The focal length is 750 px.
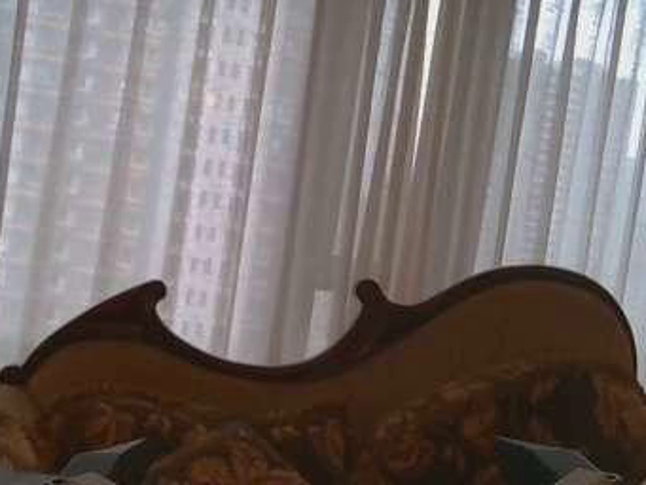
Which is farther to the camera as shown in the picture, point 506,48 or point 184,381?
point 506,48

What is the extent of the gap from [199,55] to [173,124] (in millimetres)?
237

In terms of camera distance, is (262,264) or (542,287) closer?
(542,287)

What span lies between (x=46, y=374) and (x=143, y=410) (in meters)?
0.302

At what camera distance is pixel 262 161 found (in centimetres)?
249.2

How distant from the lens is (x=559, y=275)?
6.719ft

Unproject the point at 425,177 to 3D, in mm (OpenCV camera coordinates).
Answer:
(352, -225, 2625)

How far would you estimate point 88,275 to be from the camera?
237.9cm

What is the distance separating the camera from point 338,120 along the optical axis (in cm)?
254.7

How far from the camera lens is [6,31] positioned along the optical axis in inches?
91.42

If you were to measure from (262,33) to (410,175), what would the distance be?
68.9 centimetres

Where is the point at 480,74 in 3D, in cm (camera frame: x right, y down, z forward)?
(54.7, -58.5, 267.5)

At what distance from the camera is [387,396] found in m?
1.854

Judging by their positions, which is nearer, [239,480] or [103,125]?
[239,480]

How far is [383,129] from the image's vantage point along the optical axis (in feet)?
8.482

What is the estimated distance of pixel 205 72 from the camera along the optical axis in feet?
8.033

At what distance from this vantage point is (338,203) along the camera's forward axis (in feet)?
8.374

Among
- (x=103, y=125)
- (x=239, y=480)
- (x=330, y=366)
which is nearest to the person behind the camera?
(x=239, y=480)

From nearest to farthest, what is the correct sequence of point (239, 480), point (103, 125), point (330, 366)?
point (239, 480), point (330, 366), point (103, 125)

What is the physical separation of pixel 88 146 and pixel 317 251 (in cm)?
82.3

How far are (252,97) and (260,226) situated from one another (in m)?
0.425

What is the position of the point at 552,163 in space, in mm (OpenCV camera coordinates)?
(817, -279, 2729)

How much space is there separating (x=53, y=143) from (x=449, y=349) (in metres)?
1.387
